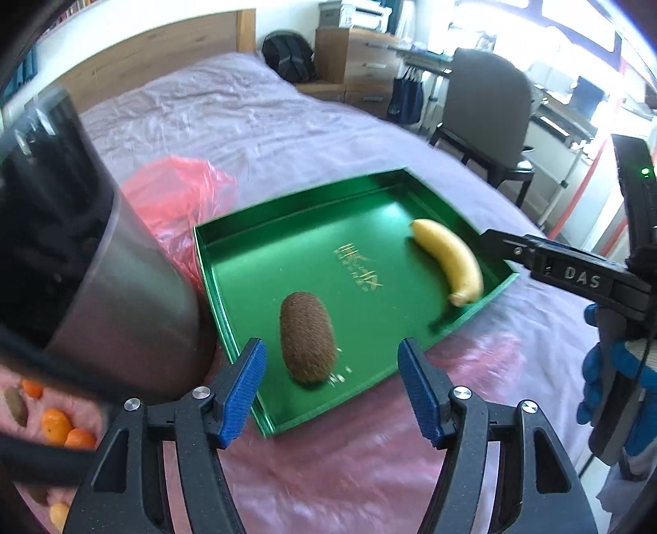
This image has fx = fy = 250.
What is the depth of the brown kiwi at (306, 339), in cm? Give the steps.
True size ≈ 4.2 cm
Edge pixels: (281, 345), (334, 333)
Size in pixels = √((334 − 281)² + (345 − 333)²) = 54 px
Distance from the camera = focal length × true size / size in pixels = 250 × 4.2 / 54 = 19.4 cm
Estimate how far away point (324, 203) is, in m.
0.311
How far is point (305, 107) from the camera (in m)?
0.592
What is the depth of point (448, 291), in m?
0.246
